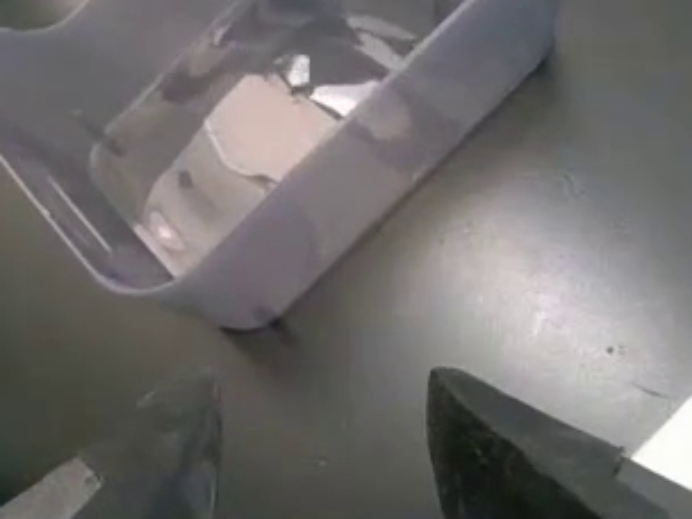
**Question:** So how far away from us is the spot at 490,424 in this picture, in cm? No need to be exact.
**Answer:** 9 cm.

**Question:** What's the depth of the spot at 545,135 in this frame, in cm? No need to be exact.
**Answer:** 29 cm.

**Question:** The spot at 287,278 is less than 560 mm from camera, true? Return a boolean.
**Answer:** True

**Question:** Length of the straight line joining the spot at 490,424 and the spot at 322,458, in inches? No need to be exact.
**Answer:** 8 in.

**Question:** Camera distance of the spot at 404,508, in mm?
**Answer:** 260 mm.

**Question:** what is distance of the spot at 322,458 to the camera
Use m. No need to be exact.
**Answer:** 0.27 m.

